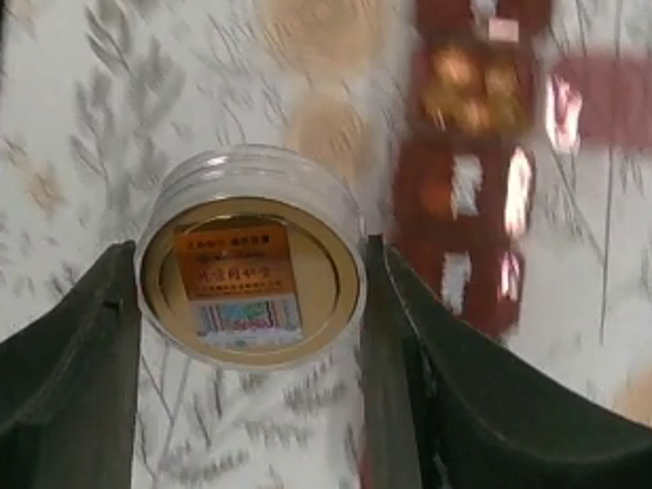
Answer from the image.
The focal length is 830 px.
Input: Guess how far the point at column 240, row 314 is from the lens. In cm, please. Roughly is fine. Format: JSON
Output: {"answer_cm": 14}
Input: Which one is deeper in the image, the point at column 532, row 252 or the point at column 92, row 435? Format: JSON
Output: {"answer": "point at column 532, row 252"}
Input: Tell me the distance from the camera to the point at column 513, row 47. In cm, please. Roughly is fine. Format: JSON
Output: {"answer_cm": 24}
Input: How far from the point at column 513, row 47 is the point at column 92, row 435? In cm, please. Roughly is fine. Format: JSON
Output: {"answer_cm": 19}
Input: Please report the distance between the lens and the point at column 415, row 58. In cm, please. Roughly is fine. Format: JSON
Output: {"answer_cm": 25}
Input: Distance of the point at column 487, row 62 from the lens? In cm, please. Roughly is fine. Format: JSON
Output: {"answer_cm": 24}
